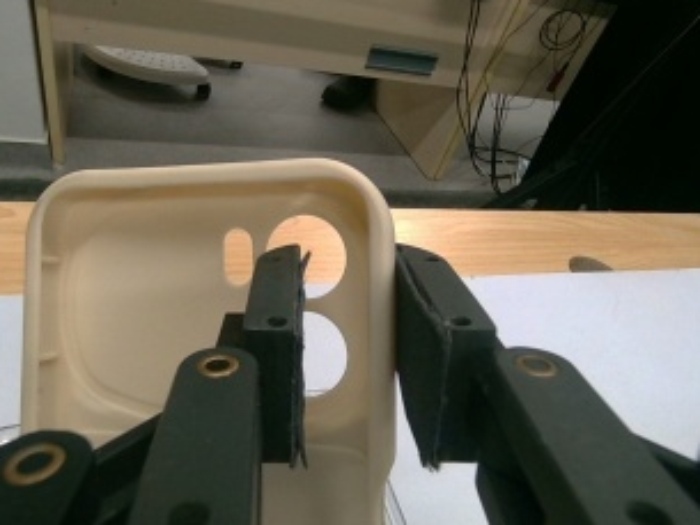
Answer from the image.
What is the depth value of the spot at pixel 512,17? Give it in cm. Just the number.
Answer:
140.1
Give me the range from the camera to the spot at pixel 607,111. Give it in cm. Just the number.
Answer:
132.7
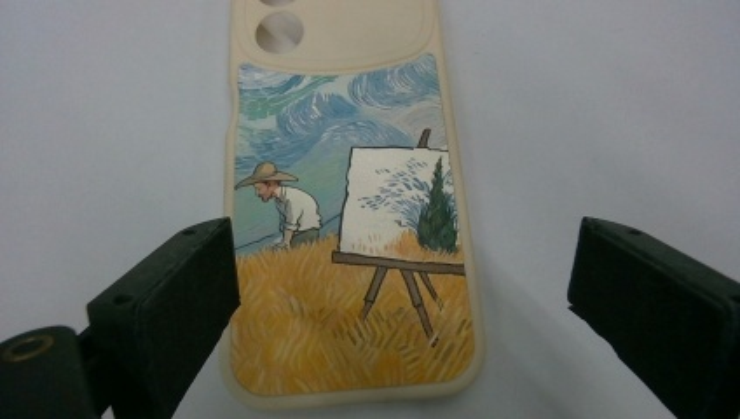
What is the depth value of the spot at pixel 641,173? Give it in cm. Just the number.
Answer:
14.4
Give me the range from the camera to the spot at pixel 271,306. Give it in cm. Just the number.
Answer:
11.7
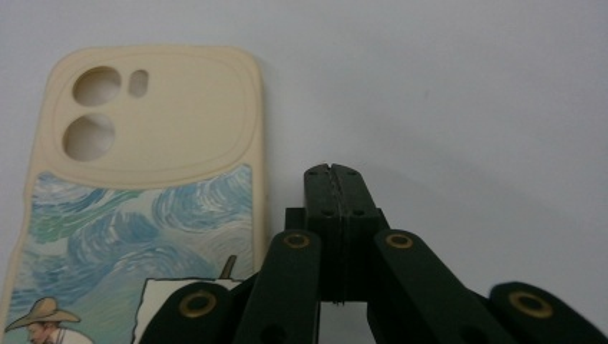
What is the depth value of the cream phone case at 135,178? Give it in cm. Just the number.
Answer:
10.8
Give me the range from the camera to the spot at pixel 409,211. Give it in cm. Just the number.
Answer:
12.2
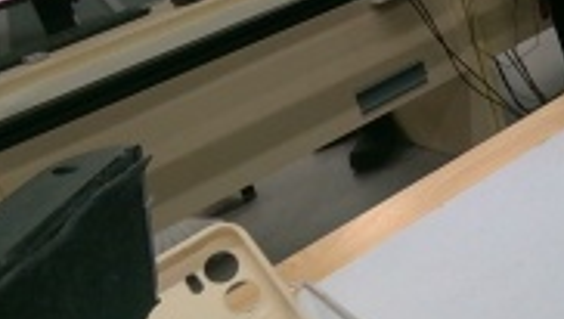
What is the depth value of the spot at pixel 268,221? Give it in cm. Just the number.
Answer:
216.7
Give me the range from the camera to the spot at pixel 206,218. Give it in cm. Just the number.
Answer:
231.0
